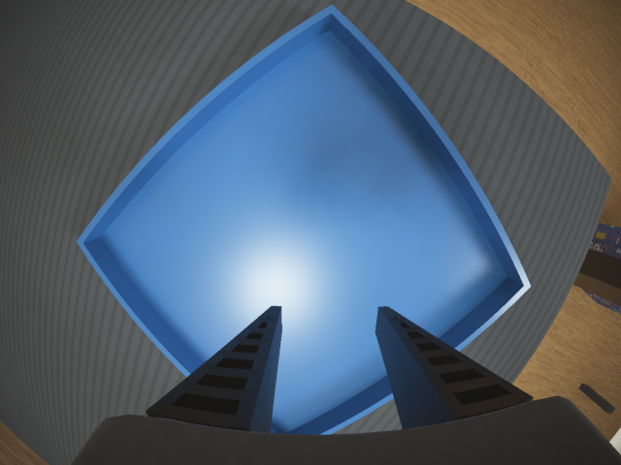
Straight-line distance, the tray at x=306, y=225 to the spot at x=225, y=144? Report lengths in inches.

3.4 in.

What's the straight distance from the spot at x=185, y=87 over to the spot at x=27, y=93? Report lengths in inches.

9.0 in.

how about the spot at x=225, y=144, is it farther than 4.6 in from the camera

Yes.

